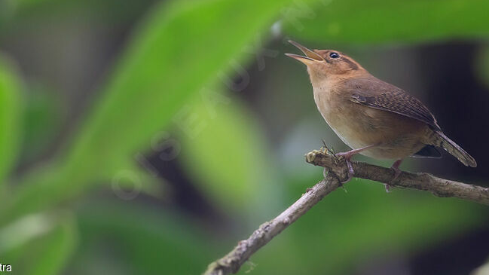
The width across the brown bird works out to 0.037 m.
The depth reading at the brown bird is 0.440 m.
